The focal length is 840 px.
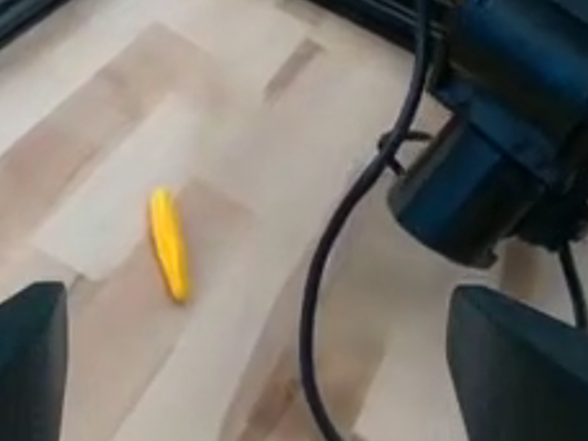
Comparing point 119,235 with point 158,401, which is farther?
point 119,235

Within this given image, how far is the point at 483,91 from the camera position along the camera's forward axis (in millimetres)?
368

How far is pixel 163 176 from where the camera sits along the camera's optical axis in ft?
1.485

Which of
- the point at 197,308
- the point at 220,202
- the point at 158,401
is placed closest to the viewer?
the point at 158,401

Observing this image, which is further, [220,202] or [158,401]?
[220,202]

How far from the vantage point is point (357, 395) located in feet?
1.322

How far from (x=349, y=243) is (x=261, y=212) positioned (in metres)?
0.051

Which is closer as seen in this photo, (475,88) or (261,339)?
(475,88)

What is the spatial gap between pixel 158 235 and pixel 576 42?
0.687 feet

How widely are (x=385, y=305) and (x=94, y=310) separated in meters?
0.154

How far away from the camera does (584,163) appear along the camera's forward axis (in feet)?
1.230

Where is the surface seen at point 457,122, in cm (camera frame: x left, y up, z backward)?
(-7.3, 4.5, -39.5)

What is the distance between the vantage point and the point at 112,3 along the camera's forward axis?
0.542 metres

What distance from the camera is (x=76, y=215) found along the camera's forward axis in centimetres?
41.4

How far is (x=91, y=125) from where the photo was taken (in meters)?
0.461

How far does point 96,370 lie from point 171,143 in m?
0.158

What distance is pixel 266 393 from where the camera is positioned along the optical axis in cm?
38.6

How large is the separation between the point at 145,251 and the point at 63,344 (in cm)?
31.8

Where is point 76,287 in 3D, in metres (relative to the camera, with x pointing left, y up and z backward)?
(0.103, -0.032, -0.384)

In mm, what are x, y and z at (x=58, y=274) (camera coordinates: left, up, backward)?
(112, -26, -386)

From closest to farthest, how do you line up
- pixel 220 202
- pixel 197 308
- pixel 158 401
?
pixel 158 401 → pixel 197 308 → pixel 220 202

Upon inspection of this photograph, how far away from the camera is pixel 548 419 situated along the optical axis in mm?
88

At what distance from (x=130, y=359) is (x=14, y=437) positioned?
29.7cm
